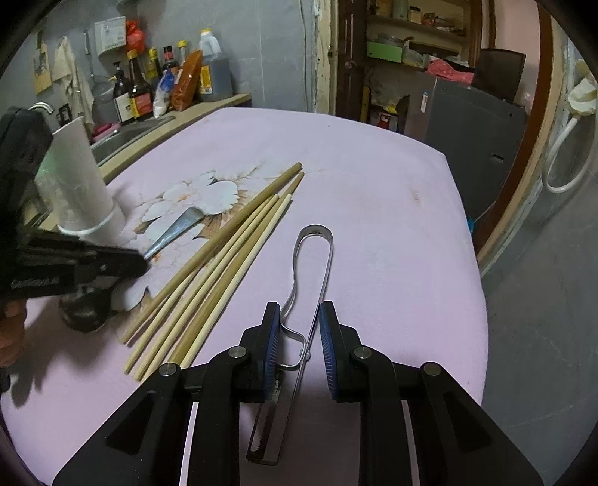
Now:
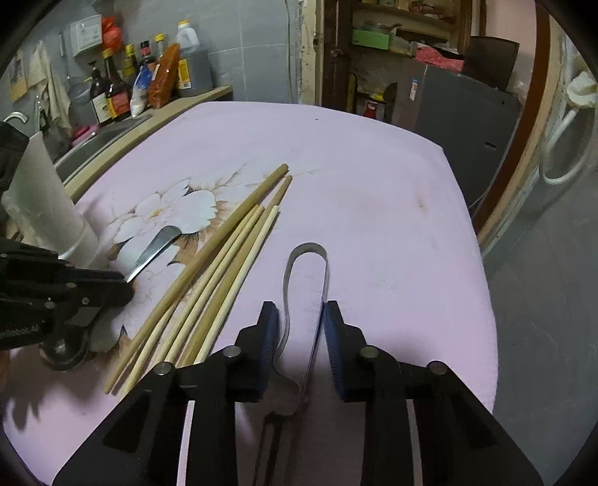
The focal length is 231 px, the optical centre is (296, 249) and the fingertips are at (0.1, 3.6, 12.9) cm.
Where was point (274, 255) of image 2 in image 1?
[286, 233]
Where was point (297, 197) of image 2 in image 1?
[308, 191]
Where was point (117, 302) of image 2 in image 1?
[133, 275]
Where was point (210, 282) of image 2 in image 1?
[229, 252]
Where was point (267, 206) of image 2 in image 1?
[281, 195]
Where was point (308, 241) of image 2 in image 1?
[316, 223]
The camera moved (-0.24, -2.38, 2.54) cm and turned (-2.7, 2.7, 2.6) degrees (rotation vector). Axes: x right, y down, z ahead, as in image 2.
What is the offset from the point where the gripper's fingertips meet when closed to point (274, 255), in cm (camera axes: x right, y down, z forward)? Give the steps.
Same point in image 1: (286, 233)
Lens distortion: small
With the camera's turn undone = (286, 233) rotated by (2.7, -2.7, -2.6) degrees = (274, 223)
Shift in y = 223 - 255 = -32 px
Pixels from centre = 223 - 249 = -26 px
Depth = (focal length × move down - pixels from centre × move ahead) / shift = (231 × (-2.38) - (-26) × 2.54) / (-32) = (-549.78 - (-66.04)) / (-32) = -483.74 / (-32) = 15.1 cm
Right of the camera = (x - centre x) × depth / focal length = (274 - 296) × 15.1 / 231 = -1.4 cm
Down from the camera = (y - centre y) × depth / focal length = (255 - 249) × 15.1 / 231 = 0.4 cm
From the fingertips = (right, down, depth) - fingertips = (-1.4, 0.4, 15.1) - (0.1, 3.6, 12.9) = (-1.5, -3.2, 2.2) cm
If I closed now, would that point be between the fingertips? no
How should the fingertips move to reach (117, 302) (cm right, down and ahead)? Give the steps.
Same point in image 1: (133, 275)
Lens distortion: too large to triangulate
Depth ≈ 12.0 cm
Right of the camera ≈ -12.4 cm
Down from the camera ≈ 3.7 cm
From the fingertips = (right, down, depth) - fingertips = (-12.4, 3.7, 12.0) - (0.1, 3.6, 12.9) = (-12.5, 0.1, -0.9) cm
If I closed now, would that point be between the fingertips? no
